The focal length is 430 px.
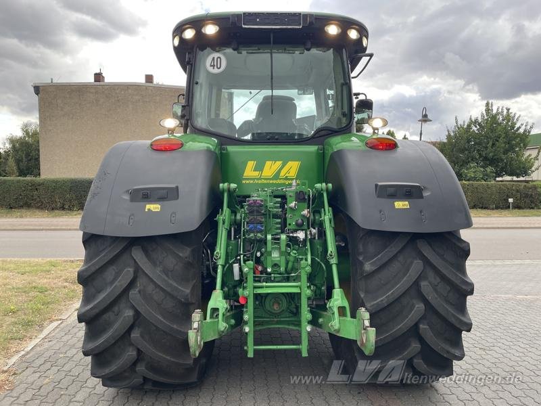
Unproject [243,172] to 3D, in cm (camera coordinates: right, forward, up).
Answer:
(-23, 356, 25)

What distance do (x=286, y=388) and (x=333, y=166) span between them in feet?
5.63

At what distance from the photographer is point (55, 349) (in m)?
4.04

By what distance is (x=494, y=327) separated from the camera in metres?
4.93

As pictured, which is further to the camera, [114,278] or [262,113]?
[262,113]

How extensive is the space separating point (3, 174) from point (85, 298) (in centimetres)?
5271

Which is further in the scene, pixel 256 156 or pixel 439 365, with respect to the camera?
pixel 256 156

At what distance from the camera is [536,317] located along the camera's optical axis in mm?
5414

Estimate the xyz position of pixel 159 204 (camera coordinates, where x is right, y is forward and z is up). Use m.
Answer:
(-0.71, 2.78, -0.01)

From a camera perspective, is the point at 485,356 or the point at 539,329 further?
the point at 539,329

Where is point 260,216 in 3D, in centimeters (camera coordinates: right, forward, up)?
(-8, 310, -10)

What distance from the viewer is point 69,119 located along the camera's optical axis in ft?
88.8

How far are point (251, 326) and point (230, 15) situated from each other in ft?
8.10

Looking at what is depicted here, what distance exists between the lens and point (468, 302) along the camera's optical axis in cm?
609

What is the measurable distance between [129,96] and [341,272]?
26579mm

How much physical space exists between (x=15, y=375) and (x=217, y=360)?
1.62 metres

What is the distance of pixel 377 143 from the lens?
3189mm

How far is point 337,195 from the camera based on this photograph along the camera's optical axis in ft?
10.5

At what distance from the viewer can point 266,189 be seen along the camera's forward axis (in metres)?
3.45

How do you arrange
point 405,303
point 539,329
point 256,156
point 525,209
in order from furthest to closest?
point 525,209
point 539,329
point 256,156
point 405,303

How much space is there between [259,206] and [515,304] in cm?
476

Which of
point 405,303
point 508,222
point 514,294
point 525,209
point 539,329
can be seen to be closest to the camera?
point 405,303

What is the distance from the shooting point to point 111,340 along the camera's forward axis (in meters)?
2.70
